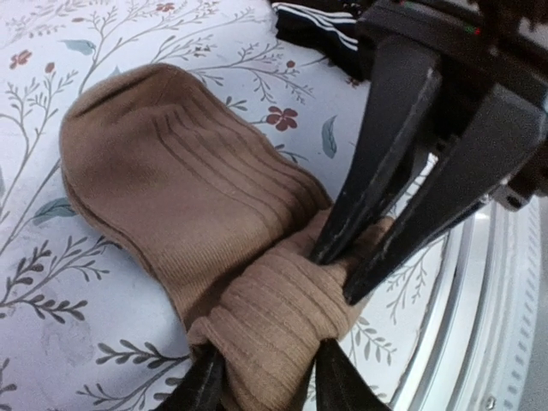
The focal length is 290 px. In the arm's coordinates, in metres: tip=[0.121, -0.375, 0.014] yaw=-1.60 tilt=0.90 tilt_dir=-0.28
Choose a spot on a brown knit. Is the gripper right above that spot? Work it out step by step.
Brown knit: at (183, 183)
Spot straight below the gripper: (272, 349)
Error right in the picture: about -0.036 m
Error up in the picture: about 0.059 m
Picture right, in the arm's axes = (cos(yaw), sin(yaw)) = (cos(-1.60), sin(-1.60)) = (-0.029, -1.000)
Picture up, in the arm's axes = (-sin(yaw), cos(yaw)) = (1.000, -0.029)
Move = error right * picture right + error up * picture up = -0.036 * (-0.029, -1.000) + 0.059 * (1.000, -0.029) = (0.060, 0.034) m
Target = tip + move = (0.121, -0.375) + (0.060, 0.034) = (0.181, -0.341) m
Length of the move = sqrt(0.060^2 + 0.034^2) = 0.069 m
Lined up (within 0.02 m)? 0.069 >= 0.02, so no
